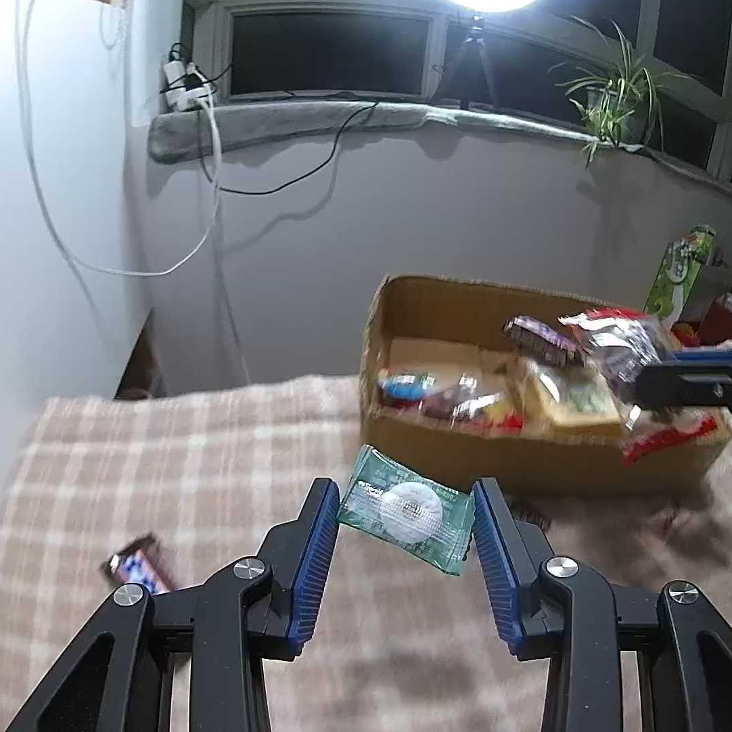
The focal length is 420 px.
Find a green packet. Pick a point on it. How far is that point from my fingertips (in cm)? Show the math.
Where the fingertips would meet: pixel (405, 490), depth ~ 13.1 cm
Green packet: pixel (388, 501), depth ~ 11.7 cm
Forward = object depth - fingertip depth = 11.7 - 13.1 = -1.4 cm
Right of the fingertips ~ -0.5 cm
Down from the fingertips ~ 0.0 cm
Straight-line distance = sqrt(forward**2 + right**2 + down**2) = sqrt((-1.4)**2 + (-0.5)**2 + 0.0**2) = 1.5 cm
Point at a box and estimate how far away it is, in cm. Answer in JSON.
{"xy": [456, 321], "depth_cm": 36.2}
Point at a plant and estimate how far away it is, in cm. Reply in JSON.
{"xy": [629, 89], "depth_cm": 54.5}
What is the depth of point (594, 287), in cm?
86.3
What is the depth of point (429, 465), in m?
0.23
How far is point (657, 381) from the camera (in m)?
0.15
